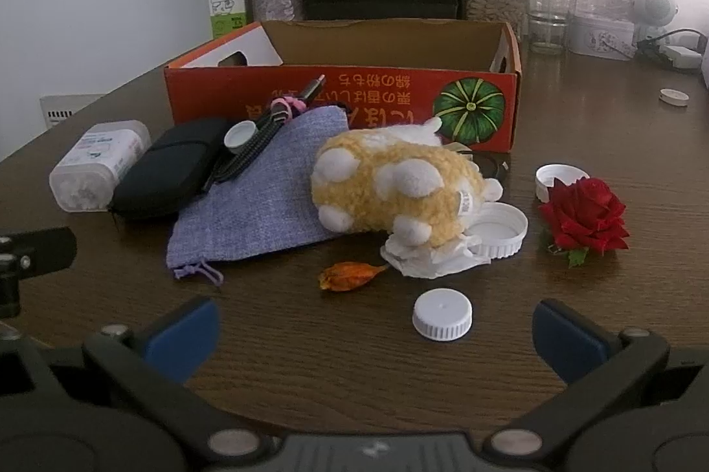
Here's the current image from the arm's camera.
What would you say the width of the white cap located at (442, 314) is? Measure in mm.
29 mm.
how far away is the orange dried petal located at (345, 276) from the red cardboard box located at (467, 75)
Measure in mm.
201 mm.
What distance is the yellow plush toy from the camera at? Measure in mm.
255 mm.
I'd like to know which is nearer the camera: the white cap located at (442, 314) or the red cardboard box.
The white cap.
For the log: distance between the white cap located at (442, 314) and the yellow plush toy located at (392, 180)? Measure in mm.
75 mm.
